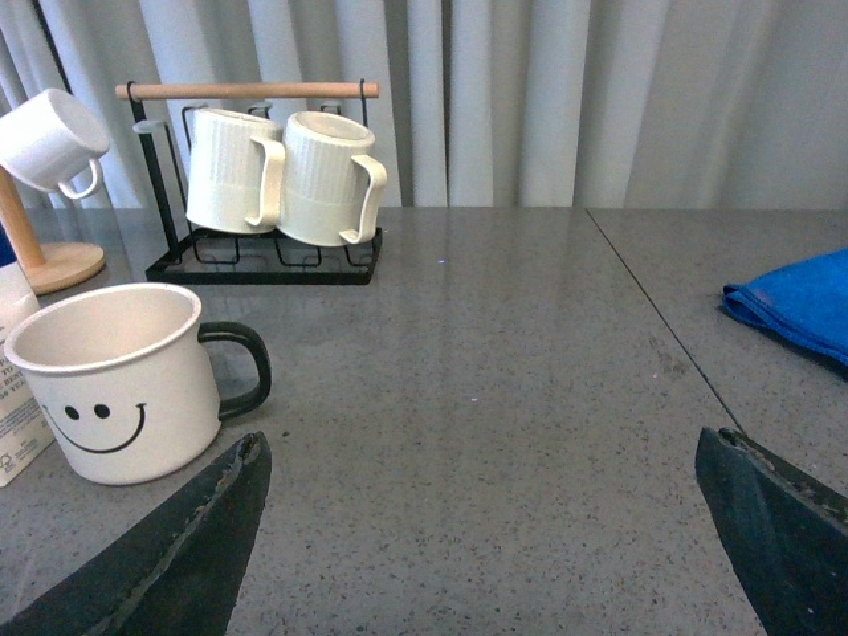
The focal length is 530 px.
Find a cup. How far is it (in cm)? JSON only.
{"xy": [111, 380], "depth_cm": 25.1}
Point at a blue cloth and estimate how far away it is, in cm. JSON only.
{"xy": [794, 305], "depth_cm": 42.1}
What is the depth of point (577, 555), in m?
0.255
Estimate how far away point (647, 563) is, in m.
0.251
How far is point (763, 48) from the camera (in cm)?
65.9
